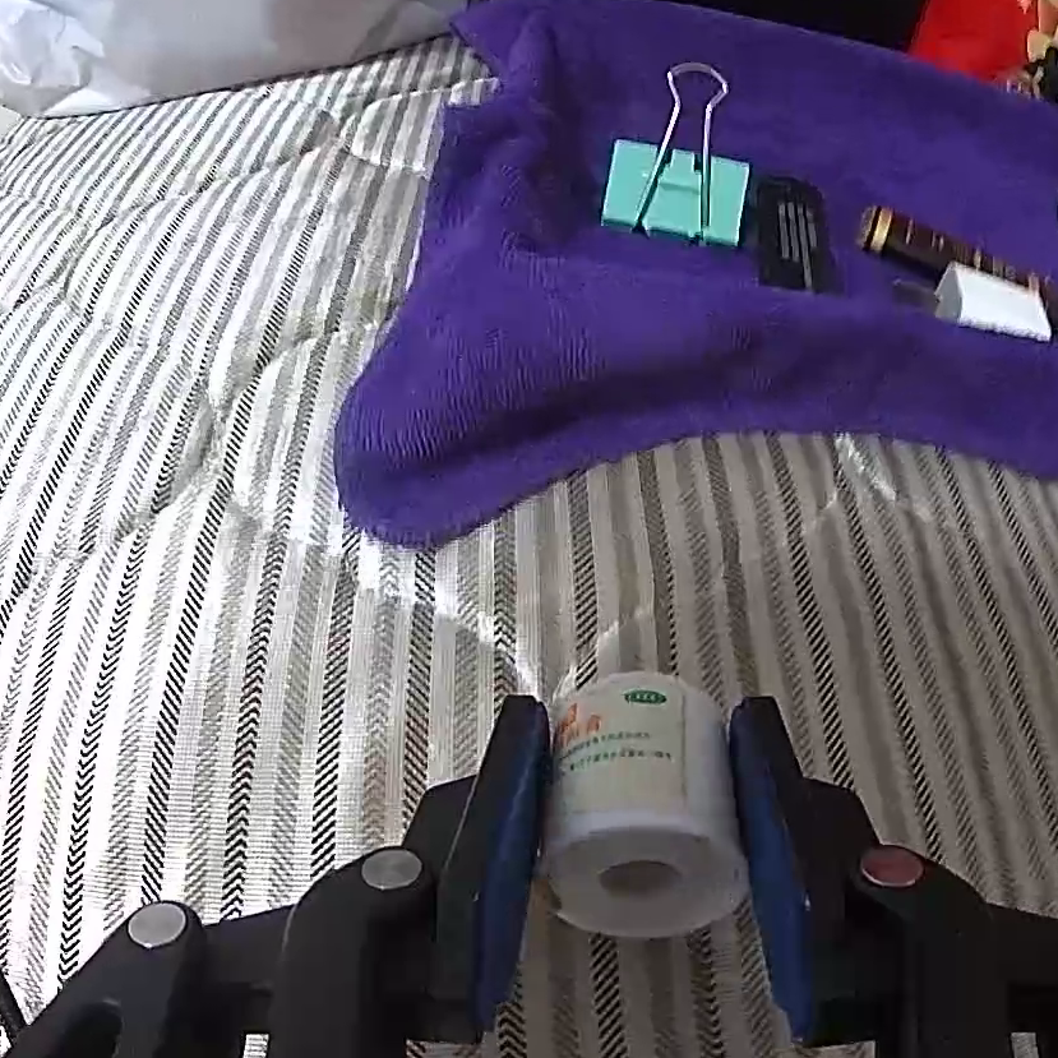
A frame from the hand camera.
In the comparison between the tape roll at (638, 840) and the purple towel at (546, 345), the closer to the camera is the tape roll.
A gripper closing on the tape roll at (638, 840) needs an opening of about 25 mm.
